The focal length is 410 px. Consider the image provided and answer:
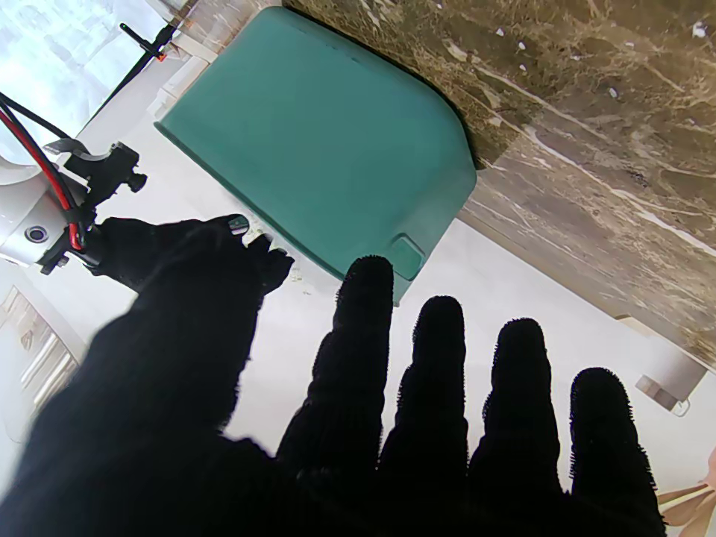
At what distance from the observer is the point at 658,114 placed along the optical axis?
0.163 metres

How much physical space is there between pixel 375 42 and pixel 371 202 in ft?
0.382

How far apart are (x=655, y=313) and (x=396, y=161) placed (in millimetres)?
302

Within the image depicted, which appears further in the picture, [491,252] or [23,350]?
[23,350]

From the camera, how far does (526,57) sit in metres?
0.193

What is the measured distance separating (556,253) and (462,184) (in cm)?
16.2

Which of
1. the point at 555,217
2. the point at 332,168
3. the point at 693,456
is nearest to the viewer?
the point at 332,168

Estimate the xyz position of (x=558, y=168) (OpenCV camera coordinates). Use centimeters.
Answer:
(13.6, -6.8, 26.5)

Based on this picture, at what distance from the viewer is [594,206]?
0.904ft

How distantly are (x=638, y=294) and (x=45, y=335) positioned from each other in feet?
3.318

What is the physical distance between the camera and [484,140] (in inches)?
12.09

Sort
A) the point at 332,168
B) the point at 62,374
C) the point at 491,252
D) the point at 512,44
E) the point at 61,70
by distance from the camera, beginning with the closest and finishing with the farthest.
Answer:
the point at 512,44, the point at 332,168, the point at 491,252, the point at 62,374, the point at 61,70

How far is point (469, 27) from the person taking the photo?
20.5cm

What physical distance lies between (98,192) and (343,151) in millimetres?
213

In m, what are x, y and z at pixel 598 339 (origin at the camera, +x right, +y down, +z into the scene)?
(0.324, 0.096, 0.518)

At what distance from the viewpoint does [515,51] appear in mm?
195

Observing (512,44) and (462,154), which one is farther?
(462,154)

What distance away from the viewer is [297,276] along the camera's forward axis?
0.735m

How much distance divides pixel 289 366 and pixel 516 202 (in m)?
0.463

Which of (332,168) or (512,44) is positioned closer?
(512,44)

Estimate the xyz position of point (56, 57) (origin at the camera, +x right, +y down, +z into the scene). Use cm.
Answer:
(-132.8, -93.1, 193.3)

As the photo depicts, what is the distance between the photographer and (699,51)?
127 millimetres

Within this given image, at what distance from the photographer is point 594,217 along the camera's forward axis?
0.949 feet
